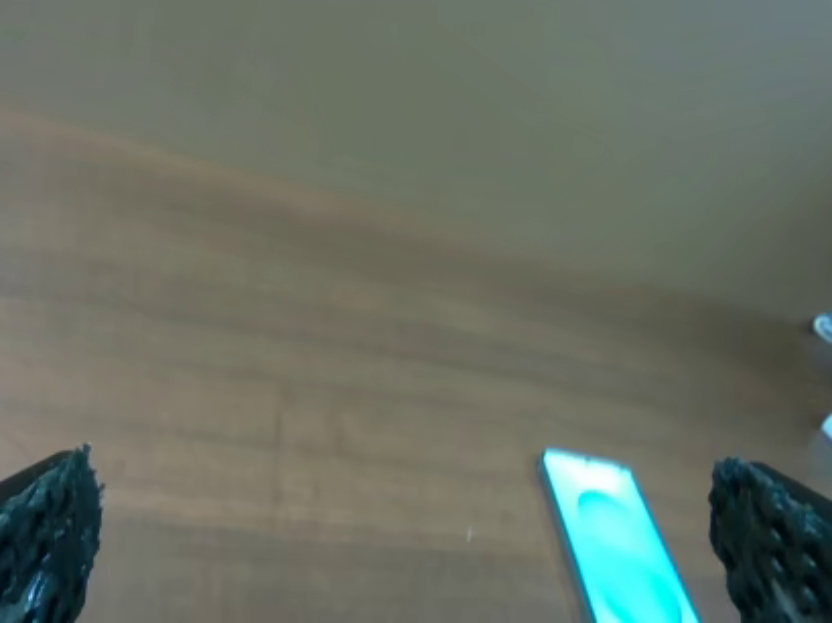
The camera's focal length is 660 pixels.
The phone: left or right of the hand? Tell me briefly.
Right, judging by the image.
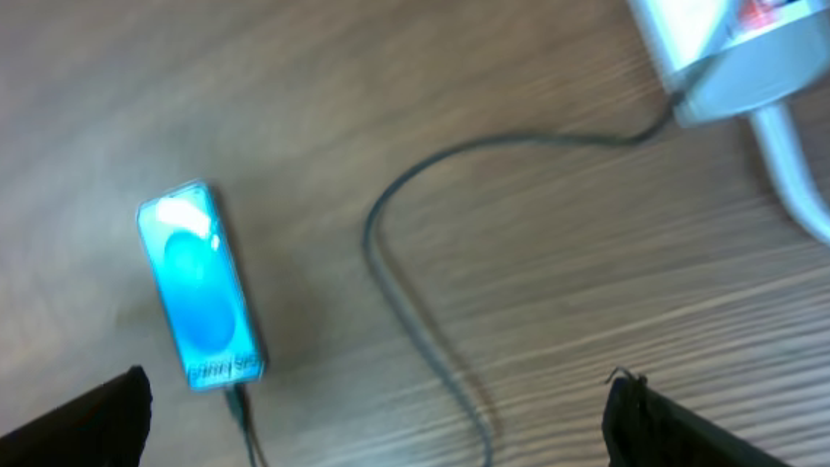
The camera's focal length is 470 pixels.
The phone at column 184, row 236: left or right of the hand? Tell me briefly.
Left, judging by the image.
